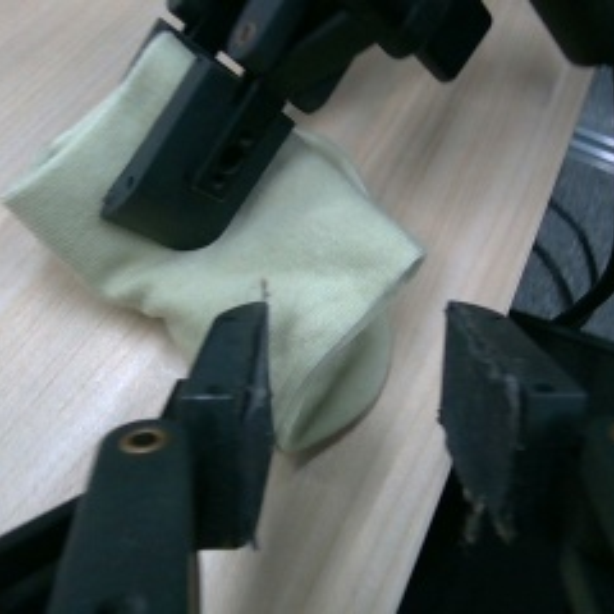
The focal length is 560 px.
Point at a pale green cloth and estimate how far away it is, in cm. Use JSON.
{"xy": [313, 249], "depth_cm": 12.1}
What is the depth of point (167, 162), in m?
0.114
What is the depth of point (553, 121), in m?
0.179
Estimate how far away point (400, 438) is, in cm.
12.7
